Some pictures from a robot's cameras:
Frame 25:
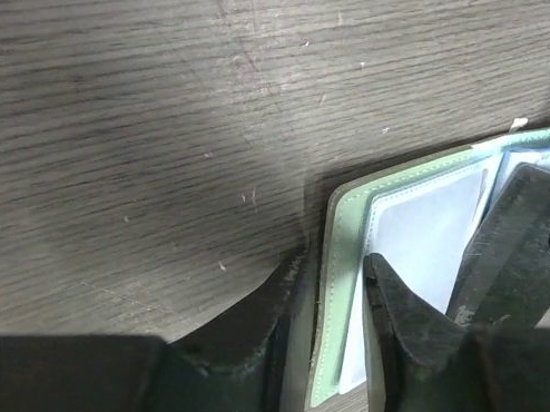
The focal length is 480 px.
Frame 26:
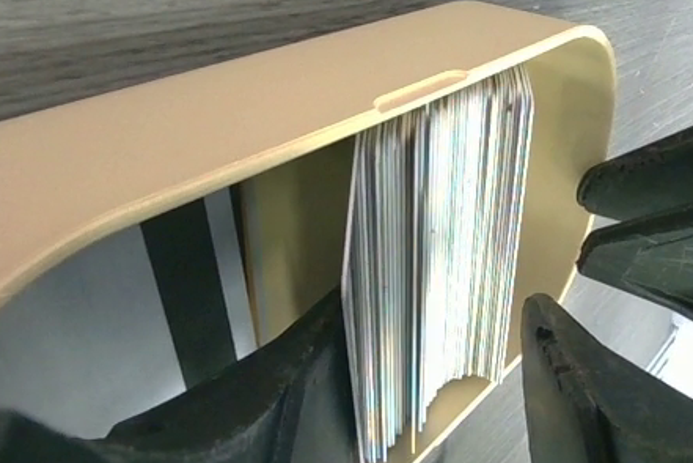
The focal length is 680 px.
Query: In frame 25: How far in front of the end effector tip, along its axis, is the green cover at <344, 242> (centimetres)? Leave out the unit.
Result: 0.7
